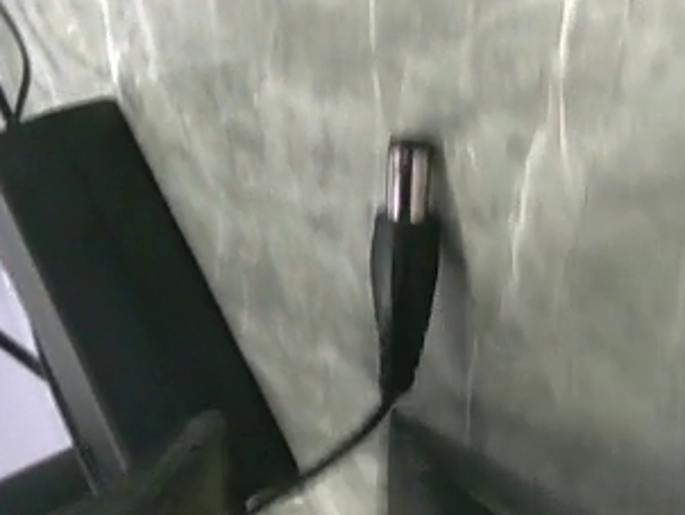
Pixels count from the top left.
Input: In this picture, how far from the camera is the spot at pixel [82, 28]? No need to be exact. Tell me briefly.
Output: 231 mm, roughly.
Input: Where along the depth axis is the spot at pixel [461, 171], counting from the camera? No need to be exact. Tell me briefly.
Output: Somewhere near 108 mm.
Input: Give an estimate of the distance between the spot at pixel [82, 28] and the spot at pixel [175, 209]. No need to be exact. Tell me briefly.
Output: Roughly 55 mm in a straight line.
